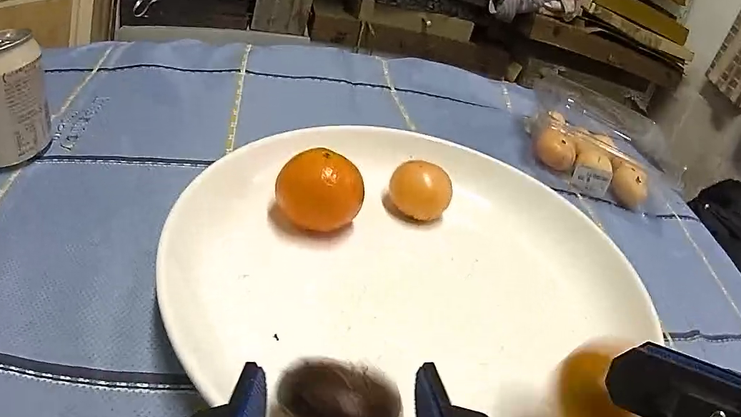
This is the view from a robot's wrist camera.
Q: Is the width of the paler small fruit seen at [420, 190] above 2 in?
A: nope
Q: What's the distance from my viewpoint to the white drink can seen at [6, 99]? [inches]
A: 8.3
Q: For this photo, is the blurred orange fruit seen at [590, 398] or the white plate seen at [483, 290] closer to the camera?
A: blurred orange fruit
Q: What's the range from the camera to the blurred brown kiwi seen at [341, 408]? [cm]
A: 13.7
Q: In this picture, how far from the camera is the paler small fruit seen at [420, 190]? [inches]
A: 10.1
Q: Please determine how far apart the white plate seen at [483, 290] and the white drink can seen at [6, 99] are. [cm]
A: 32.4
